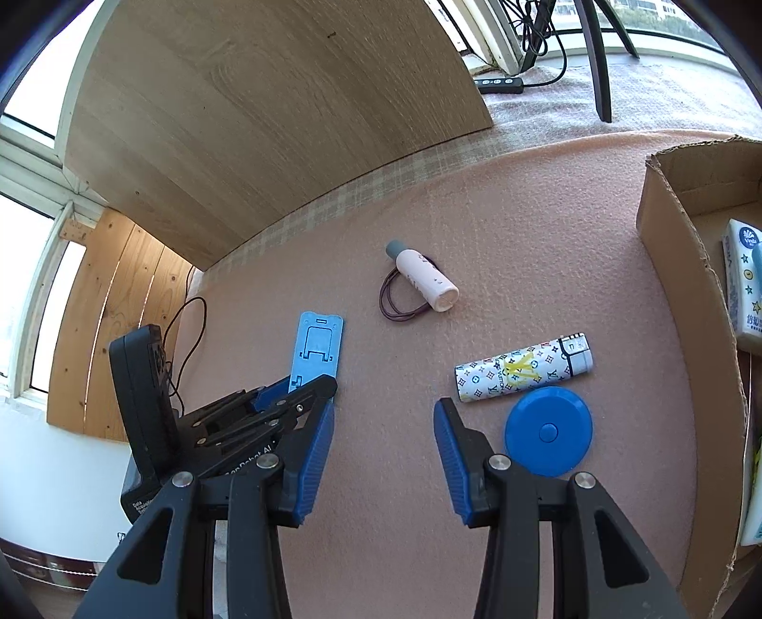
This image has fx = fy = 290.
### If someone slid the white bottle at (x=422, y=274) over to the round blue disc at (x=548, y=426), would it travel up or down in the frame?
down

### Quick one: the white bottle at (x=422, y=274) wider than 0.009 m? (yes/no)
yes

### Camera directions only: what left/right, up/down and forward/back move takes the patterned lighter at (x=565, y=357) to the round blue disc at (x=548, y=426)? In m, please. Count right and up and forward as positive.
-0.012, -0.035, -0.007

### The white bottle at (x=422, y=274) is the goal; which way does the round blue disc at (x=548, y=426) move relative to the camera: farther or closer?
farther

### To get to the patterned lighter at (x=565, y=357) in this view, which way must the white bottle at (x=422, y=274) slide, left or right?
right

